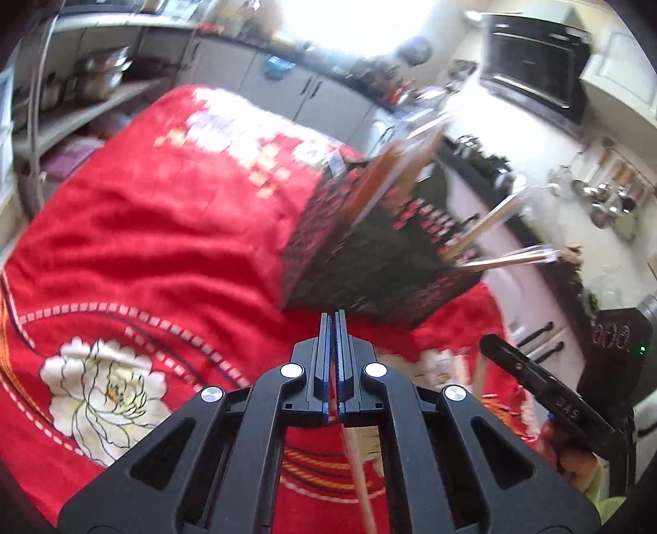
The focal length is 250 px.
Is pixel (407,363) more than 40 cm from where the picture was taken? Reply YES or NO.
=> NO
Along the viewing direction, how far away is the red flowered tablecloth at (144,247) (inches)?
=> 7.0 in
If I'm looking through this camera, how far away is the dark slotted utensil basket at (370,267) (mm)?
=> 196 mm
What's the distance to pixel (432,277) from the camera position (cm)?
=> 21.7 cm
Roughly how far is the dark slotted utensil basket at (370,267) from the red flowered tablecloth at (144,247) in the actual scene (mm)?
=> 193 mm
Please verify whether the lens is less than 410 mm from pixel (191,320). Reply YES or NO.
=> YES
